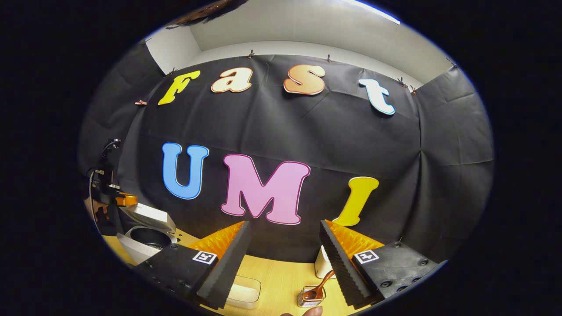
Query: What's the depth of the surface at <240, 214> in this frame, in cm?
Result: 54.7
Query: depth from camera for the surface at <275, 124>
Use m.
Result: 0.556
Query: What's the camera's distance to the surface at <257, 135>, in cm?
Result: 55.0
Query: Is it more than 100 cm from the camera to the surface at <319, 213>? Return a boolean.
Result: false
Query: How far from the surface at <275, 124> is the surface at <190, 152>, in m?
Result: 0.404
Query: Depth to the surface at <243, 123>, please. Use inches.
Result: 21.9
